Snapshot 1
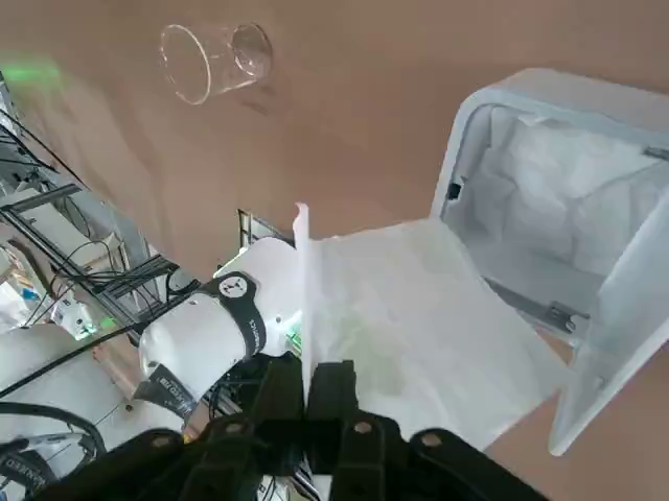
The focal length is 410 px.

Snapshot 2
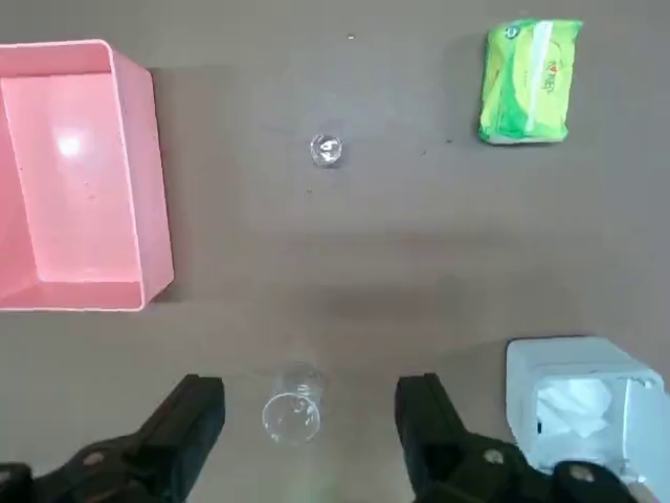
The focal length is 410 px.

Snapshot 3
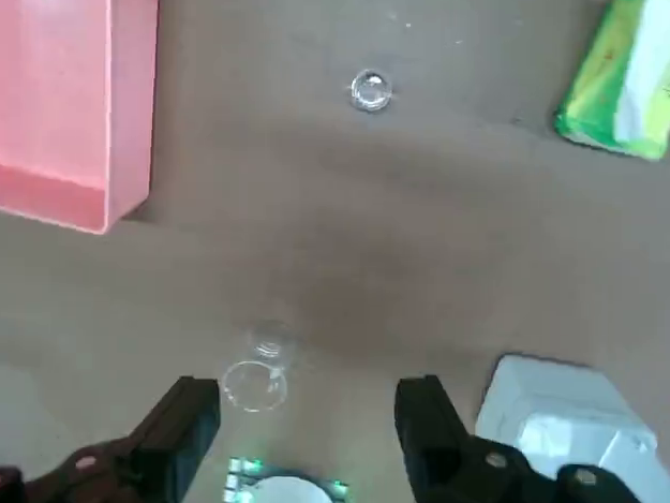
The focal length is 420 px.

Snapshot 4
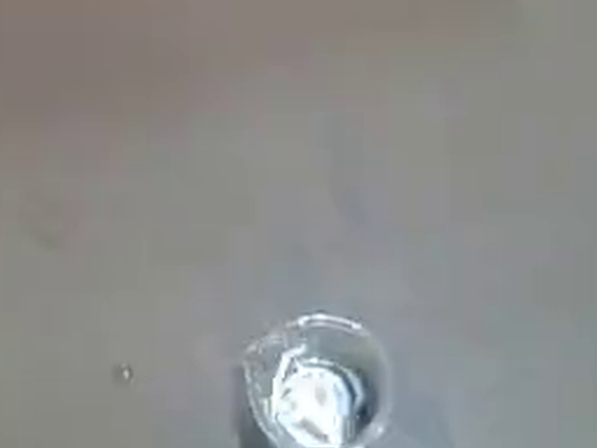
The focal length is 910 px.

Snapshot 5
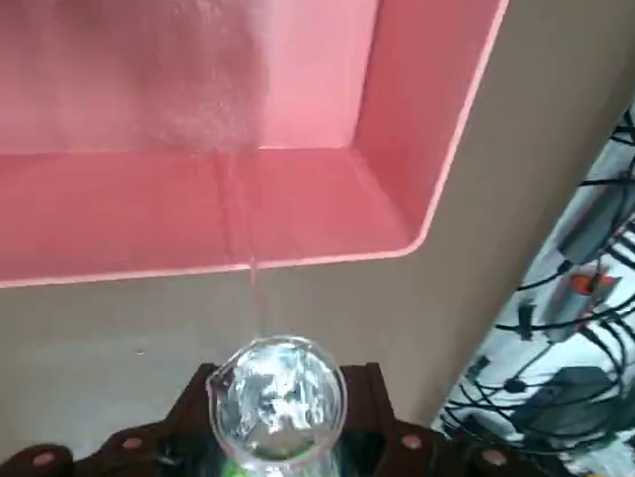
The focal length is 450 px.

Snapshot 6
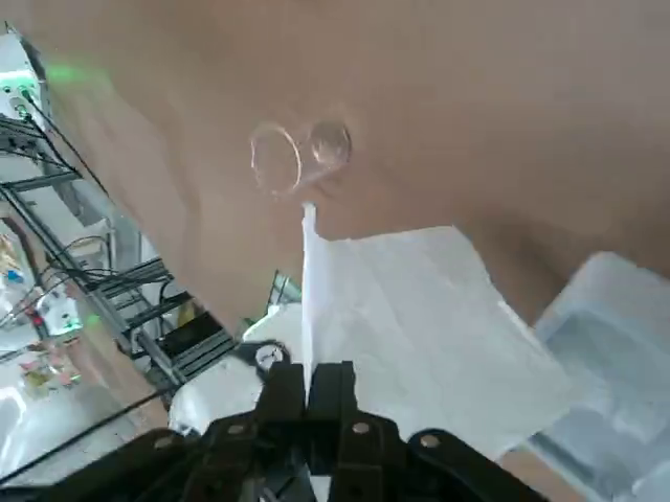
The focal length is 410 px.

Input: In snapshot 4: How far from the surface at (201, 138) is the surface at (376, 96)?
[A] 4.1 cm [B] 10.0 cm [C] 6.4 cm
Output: C
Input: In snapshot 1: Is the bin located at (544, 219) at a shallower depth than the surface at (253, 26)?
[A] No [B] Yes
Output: B
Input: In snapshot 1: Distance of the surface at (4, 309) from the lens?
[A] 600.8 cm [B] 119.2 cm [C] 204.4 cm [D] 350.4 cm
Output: C
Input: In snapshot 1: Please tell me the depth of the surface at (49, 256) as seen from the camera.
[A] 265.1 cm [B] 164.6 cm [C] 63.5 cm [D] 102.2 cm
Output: B
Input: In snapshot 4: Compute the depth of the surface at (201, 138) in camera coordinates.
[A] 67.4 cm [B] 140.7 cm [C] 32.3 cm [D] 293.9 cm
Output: C
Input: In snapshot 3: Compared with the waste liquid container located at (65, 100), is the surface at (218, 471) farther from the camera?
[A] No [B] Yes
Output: B
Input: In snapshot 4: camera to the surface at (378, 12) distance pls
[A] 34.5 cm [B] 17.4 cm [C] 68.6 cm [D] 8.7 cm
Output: A
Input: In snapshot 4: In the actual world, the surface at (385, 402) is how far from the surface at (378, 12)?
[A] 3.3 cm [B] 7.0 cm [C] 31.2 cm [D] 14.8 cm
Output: D
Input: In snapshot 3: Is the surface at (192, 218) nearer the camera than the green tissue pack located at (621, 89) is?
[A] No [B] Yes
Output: A
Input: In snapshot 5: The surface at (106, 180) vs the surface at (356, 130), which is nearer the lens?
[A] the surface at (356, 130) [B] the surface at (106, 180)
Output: B
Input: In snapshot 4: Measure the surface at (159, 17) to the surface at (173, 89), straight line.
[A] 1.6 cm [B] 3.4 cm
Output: B
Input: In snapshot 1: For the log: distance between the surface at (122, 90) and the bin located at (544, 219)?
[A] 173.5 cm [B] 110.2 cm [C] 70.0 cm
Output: C
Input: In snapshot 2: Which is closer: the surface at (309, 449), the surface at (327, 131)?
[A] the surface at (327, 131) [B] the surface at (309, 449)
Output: A
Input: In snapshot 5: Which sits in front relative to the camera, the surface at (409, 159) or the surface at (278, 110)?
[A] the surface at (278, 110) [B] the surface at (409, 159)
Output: B
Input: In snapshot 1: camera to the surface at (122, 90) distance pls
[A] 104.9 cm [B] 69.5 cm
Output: B
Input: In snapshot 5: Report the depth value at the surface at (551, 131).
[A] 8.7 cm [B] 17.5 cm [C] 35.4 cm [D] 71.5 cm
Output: C
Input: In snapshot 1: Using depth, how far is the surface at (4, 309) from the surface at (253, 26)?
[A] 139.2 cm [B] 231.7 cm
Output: B
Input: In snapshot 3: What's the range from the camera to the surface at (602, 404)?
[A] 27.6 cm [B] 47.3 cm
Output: B
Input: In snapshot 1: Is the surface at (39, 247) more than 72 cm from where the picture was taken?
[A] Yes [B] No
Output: A
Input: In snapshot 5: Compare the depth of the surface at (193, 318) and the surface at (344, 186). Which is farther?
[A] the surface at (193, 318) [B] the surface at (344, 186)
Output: A
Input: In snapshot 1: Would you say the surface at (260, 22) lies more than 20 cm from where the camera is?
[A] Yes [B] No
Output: A
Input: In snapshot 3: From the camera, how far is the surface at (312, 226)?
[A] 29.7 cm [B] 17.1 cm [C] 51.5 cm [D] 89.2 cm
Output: C
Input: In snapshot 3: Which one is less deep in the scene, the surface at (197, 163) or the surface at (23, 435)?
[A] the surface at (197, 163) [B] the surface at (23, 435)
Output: A
